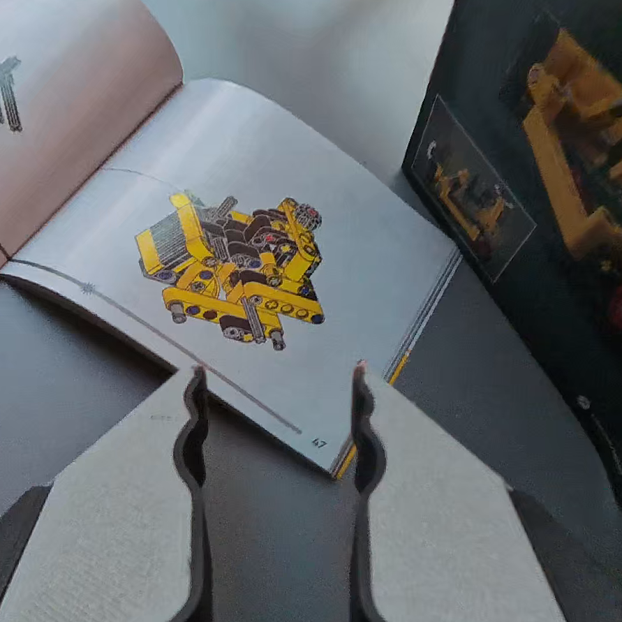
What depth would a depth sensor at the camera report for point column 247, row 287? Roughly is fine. 7 inches
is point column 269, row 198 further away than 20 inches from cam nope
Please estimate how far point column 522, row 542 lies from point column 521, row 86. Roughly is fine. 5 inches
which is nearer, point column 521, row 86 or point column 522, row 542 point column 522, row 542
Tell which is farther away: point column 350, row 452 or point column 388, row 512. point column 350, row 452
